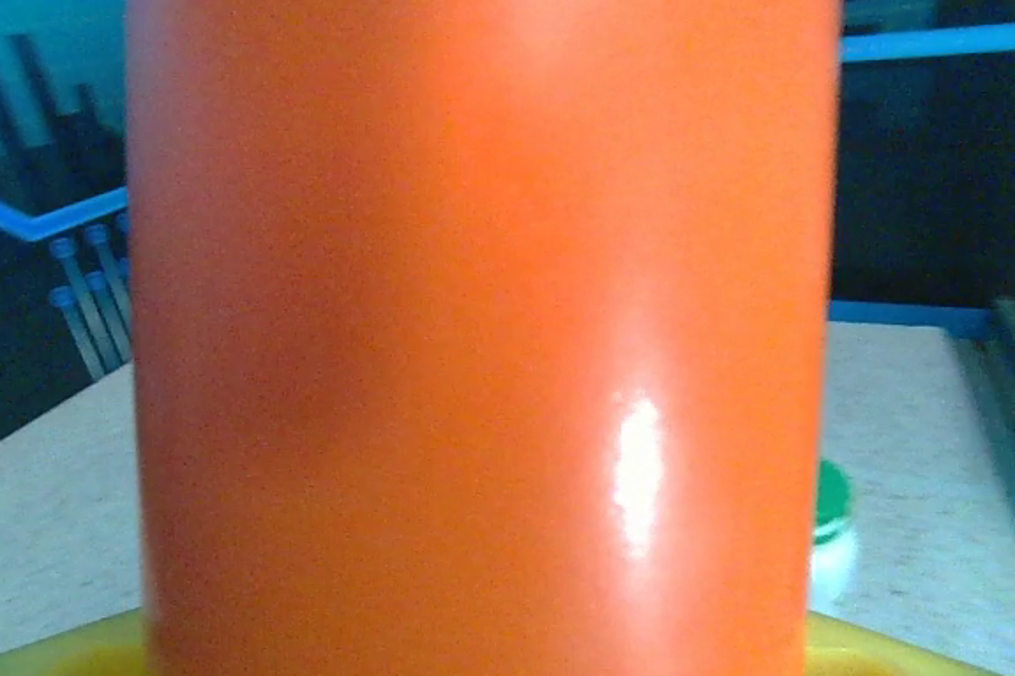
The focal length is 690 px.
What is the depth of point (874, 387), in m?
0.482
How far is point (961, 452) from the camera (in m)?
0.412
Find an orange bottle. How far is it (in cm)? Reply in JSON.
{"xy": [484, 200], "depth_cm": 4.2}
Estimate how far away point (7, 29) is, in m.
0.545
